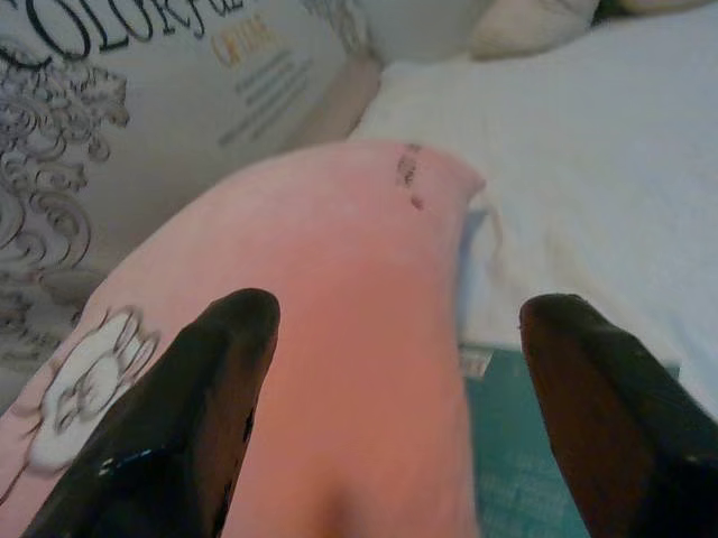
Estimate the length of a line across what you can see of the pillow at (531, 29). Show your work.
Actual size: about 22.0 cm
Endpoints: (473, 29), (586, 29)
Apparent size = 586 - 473 = 113 px
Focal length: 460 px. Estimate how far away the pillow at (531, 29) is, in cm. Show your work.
Distance = focal length * actual size / apparent size = 460 * 22.0 / 113 = 89.6 cm
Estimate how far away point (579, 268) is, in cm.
37.1
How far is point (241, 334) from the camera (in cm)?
8.4
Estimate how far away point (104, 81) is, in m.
0.415
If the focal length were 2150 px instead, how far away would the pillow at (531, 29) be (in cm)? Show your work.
Distance = focal length * actual size / apparent size = 2150 * 22.0 / 113 = 418.6 cm
